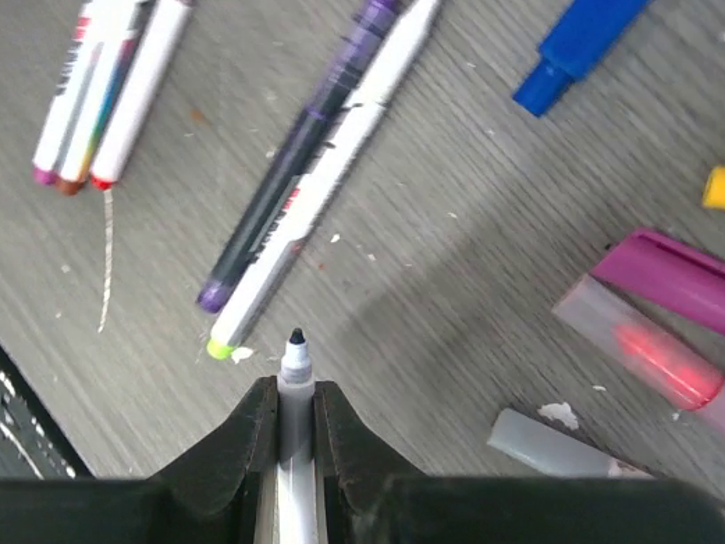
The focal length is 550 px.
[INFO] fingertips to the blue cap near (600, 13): 11.3 cm
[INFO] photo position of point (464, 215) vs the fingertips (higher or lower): higher
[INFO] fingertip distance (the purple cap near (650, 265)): 9.1 cm
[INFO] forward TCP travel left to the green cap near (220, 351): 3.5 cm
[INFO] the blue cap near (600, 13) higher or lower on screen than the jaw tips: higher
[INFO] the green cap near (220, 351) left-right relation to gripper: left
